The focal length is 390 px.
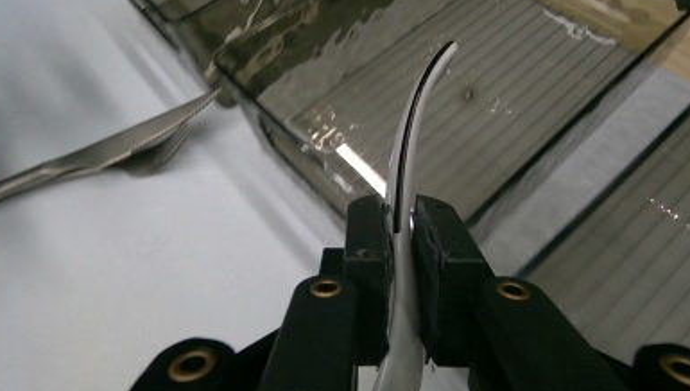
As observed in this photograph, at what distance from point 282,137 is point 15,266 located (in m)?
0.20

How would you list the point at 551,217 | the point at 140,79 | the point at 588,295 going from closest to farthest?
the point at 588,295 < the point at 551,217 < the point at 140,79

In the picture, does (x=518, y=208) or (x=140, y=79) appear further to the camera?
(x=140, y=79)

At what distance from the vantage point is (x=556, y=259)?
0.21 meters

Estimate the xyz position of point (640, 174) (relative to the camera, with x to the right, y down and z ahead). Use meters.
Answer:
(0.175, -0.012, 0.223)

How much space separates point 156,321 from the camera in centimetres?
22.1

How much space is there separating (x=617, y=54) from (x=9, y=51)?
492mm

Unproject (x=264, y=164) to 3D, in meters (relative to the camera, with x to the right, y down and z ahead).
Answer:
(-0.053, -0.021, 0.261)

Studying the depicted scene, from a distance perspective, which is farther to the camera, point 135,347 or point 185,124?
point 185,124

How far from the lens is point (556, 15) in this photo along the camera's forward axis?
29.4 centimetres

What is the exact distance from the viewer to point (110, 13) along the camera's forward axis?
0.36 meters

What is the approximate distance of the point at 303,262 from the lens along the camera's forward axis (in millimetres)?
225

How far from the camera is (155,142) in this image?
26.2 centimetres

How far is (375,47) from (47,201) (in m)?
0.25

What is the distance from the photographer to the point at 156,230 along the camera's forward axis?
248mm

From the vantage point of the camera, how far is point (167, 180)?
26.5 centimetres

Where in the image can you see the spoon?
(409, 135)

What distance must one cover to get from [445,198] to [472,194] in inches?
0.64
